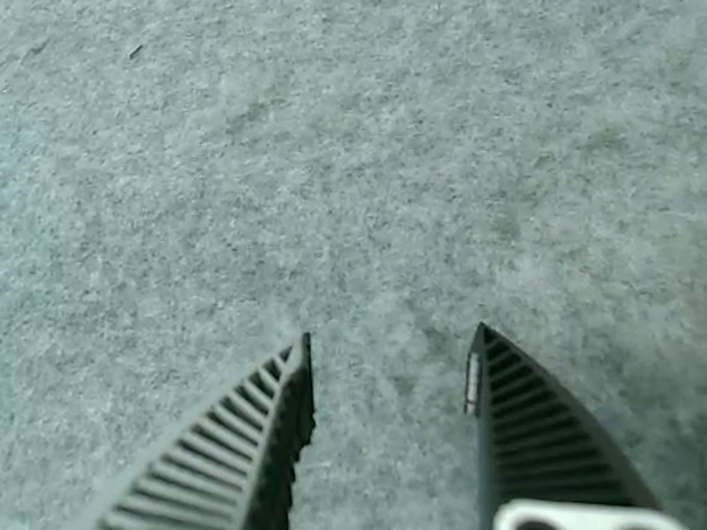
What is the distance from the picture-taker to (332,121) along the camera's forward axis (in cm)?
22.9

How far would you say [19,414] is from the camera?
0.692 feet

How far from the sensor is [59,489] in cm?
19.3

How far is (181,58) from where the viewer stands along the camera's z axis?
0.273 metres

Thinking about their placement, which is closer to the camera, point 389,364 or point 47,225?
point 389,364

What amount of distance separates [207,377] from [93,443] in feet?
0.133

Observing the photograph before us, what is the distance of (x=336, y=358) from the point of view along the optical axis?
0.185 m

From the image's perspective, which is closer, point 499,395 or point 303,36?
point 499,395

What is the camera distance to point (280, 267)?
0.675 ft

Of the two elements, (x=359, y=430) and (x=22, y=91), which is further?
(x=22, y=91)

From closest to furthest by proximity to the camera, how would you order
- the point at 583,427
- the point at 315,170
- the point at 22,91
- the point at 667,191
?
the point at 583,427
the point at 667,191
the point at 315,170
the point at 22,91

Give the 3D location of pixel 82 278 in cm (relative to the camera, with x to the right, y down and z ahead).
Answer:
(-9.8, 0.5, 23.1)

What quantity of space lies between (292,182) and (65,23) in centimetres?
17.7

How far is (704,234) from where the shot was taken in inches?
6.38

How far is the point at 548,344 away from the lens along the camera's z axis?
16.4 cm

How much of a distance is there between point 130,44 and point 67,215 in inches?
3.61

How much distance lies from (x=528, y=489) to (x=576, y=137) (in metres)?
0.136

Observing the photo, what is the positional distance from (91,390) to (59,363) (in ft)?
0.062

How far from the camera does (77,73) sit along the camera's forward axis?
291 mm

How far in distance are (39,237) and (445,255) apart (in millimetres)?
162

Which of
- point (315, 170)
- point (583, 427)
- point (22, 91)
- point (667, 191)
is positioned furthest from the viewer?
point (22, 91)

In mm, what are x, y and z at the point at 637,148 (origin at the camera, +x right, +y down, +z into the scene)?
(84, -34, 179)

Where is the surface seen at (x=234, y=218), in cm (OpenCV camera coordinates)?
(-4.2, -1.7, 22.2)
